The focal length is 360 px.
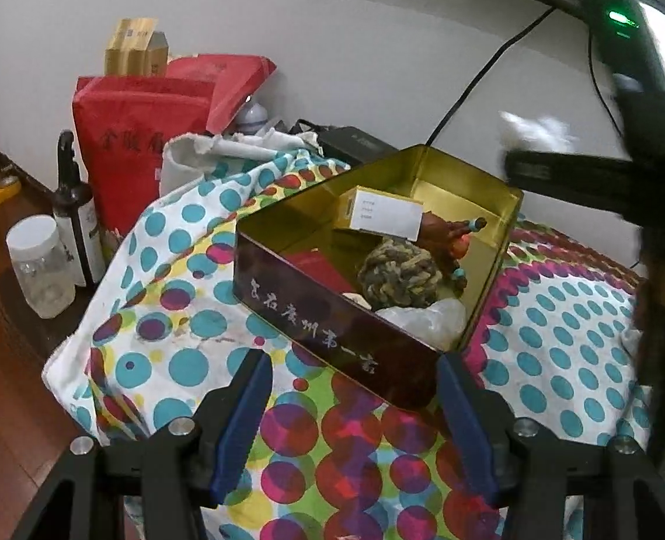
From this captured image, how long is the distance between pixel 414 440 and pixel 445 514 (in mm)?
48

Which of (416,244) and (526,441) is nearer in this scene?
(526,441)

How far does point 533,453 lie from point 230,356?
0.576 feet

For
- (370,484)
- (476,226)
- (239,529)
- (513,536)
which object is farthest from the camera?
(476,226)

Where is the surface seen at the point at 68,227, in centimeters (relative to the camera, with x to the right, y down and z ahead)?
(-30.7, -4.6, 33.2)

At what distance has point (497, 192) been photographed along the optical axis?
0.42 metres

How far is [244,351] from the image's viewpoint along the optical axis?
21.0 centimetres

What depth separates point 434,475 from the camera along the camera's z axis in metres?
0.17

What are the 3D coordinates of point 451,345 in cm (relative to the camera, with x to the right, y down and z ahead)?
(6.7, 4.4, 19.5)

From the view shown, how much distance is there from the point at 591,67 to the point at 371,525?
1.824 feet

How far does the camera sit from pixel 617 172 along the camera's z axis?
0.311ft

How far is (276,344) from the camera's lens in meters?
0.22

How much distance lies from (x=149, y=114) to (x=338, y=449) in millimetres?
366

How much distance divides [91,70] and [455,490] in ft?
3.76

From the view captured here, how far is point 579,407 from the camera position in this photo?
0.21 m

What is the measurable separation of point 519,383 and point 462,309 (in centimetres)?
8.4

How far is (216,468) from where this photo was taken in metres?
0.07

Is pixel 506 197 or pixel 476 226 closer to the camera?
pixel 476 226

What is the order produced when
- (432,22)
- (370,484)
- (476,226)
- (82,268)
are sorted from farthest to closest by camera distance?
(432,22) > (82,268) > (476,226) > (370,484)

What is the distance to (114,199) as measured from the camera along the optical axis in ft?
1.19

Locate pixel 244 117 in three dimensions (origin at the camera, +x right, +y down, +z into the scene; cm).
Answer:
(-14.2, -23.9, 51.9)

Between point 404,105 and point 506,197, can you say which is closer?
point 506,197

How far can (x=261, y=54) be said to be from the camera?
534mm
